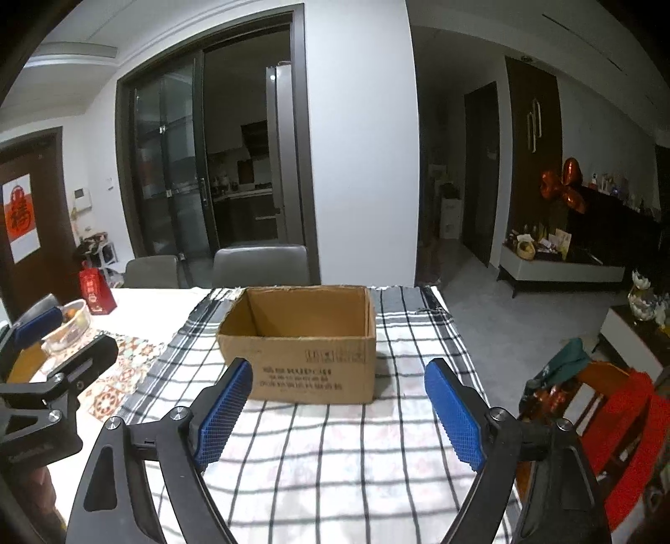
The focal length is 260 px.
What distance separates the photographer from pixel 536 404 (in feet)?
1.30

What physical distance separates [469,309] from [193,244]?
2231 millimetres

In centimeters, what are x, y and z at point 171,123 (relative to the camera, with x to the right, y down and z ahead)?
(-119.3, -117.3, 126.8)

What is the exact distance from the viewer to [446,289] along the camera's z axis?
7.233 feet

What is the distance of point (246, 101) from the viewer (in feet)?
9.05

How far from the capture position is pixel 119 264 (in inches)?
65.96

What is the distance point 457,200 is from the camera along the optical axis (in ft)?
10.28

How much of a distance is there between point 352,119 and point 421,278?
1233 millimetres

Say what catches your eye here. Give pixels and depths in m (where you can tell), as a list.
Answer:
- red carton [97, 293]
- open brown cardboard box [302, 360]: 0.355 m
- checked cloth [335, 452]: 0.329 m

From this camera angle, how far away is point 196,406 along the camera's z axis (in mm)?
78

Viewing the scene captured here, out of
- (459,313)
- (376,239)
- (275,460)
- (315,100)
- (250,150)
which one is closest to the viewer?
(275,460)

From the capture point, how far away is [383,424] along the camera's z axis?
368 millimetres

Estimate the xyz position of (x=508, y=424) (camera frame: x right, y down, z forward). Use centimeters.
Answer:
(6.0, 4.8, 6.7)

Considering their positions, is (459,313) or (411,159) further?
(459,313)

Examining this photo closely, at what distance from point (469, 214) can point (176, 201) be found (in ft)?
10.79

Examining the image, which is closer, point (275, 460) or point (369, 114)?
point (275, 460)

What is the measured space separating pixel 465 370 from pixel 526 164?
7.815 ft

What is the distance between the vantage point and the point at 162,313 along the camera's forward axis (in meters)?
0.69
